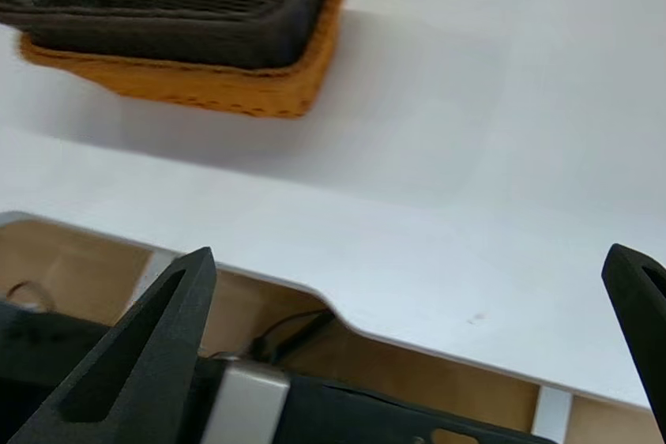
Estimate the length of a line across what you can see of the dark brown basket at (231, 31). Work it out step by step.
Actual span: about 26.4 cm
Edges: (25, 33), (310, 33)
Span in the image = 310 - 25 = 285 px
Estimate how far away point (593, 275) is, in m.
0.411
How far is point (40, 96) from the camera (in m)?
0.577
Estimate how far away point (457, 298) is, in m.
0.418
